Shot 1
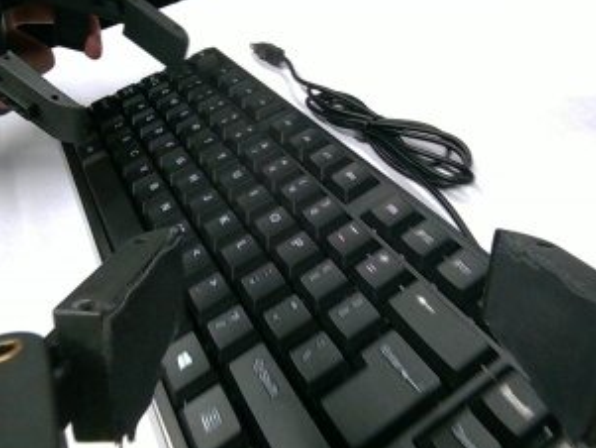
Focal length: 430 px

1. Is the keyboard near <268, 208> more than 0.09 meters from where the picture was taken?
yes
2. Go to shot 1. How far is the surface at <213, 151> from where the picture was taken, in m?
That's 0.232 meters.
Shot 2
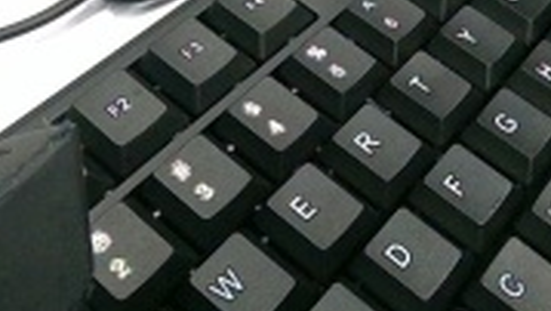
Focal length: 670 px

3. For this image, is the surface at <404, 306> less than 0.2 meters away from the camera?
yes
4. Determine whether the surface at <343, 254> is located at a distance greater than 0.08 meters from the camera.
yes
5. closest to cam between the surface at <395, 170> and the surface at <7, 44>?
The nearer one is the surface at <395, 170>.
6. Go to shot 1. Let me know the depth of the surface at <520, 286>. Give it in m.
Approximately 0.083 meters.
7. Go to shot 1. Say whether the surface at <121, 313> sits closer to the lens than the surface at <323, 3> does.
yes
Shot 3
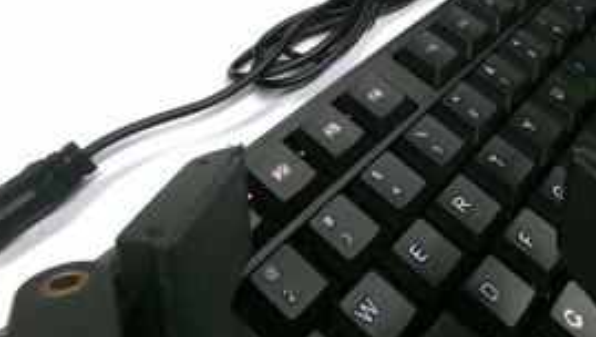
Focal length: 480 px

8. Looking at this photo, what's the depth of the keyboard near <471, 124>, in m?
Looks like 0.138 meters.
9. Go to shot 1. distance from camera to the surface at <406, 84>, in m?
Maybe 0.279 meters.
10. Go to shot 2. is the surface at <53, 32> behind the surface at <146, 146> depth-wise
yes
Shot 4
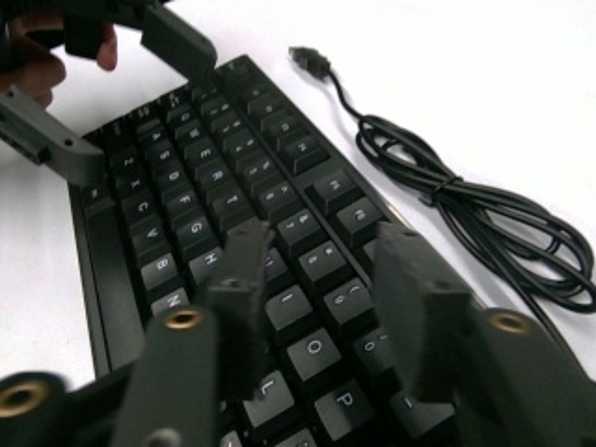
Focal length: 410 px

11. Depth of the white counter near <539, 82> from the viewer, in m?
Roughly 0.216 meters.
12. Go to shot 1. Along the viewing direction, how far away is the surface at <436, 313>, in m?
I'd estimate 0.144 meters.
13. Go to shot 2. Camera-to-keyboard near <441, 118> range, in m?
The depth is 0.135 meters.
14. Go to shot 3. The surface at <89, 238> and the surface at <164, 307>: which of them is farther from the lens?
It's the surface at <89, 238>.
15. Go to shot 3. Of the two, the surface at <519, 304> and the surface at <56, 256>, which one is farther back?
I'd go with the surface at <56, 256>.
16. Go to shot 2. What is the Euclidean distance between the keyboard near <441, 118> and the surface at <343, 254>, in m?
I get 0.036 meters.
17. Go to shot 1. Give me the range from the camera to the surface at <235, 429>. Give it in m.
Approximately 0.132 meters.
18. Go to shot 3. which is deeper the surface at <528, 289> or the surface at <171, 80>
The surface at <171, 80> is the farther one.
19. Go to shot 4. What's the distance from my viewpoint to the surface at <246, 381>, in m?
Approximately 0.076 meters.
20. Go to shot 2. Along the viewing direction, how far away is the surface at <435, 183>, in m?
It's roughly 0.128 meters from the lens.
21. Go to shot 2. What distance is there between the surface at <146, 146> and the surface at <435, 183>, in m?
That's roughly 0.056 meters.
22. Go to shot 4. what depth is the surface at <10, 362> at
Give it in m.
I'd say 0.169 meters.
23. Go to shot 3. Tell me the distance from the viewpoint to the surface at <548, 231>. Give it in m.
I'd estimate 0.121 meters.
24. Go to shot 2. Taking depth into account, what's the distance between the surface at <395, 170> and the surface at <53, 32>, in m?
Looks like 0.094 meters.
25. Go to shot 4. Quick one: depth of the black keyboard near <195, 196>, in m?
It's about 0.184 meters away.
